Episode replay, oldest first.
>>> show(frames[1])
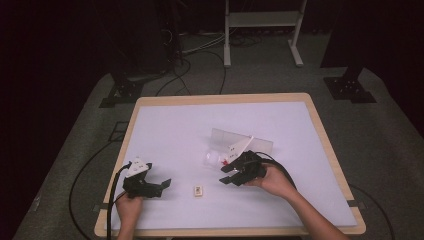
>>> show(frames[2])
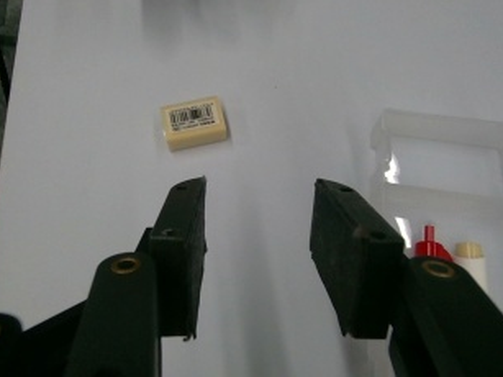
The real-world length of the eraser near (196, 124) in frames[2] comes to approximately 3.4 cm.
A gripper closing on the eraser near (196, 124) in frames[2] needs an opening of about 2.4 cm.
